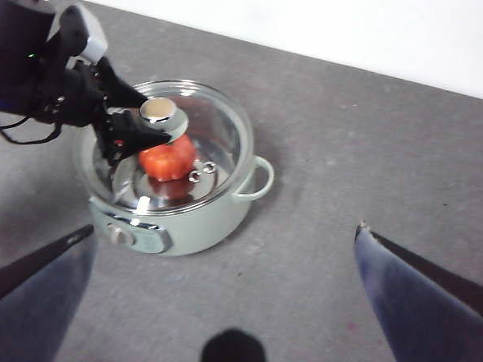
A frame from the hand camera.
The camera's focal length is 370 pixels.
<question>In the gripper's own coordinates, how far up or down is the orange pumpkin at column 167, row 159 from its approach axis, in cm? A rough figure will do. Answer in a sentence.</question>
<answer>The up/down offset of the orange pumpkin at column 167, row 159 from the tool axis, in the gripper's frame, is 12 centimetres down.</answer>
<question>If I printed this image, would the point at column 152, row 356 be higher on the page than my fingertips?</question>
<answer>No.</answer>
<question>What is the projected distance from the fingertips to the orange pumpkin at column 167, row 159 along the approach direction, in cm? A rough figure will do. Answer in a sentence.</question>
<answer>The along-axis distance from the fingertips to the orange pumpkin at column 167, row 159 works out to 38 centimetres.</answer>
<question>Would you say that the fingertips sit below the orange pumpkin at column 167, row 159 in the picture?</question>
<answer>Yes.</answer>
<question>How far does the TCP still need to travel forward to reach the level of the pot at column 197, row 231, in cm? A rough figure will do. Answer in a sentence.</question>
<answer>For the fingertips to be even with the pot at column 197, row 231, the arm must advance 30 centimetres.</answer>
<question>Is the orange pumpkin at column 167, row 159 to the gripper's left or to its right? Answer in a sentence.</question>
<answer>Relative to the gripper, the orange pumpkin at column 167, row 159 is on the left.</answer>
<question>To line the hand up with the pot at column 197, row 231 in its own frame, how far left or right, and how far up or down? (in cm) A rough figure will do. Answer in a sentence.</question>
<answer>In gripper coordinates, pointing the fingers straight at the pot at column 197, row 231 calls for a shift of 4 centimetres left and 18 centimetres down.</answer>
